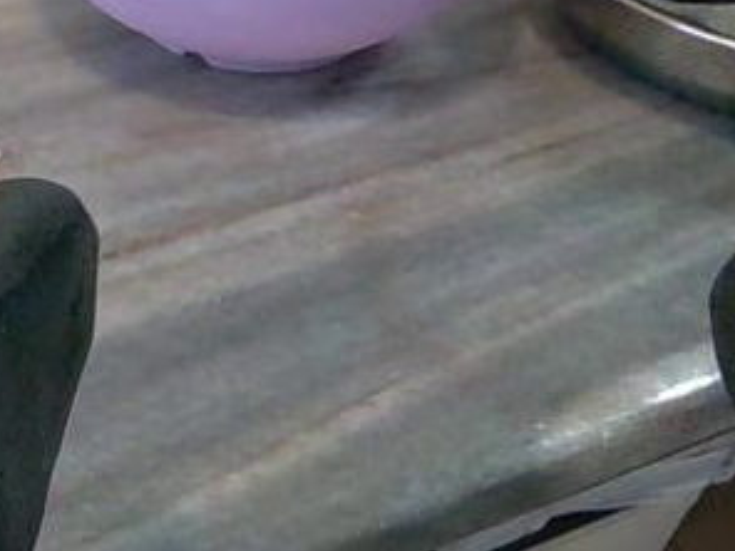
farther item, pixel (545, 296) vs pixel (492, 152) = pixel (492, 152)
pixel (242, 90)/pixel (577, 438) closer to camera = pixel (577, 438)
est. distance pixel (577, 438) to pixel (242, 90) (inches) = 5.1
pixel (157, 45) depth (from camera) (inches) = 10.9
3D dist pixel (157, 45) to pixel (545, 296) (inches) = 5.3
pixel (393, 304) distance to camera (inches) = 8.2
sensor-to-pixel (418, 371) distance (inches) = 7.7
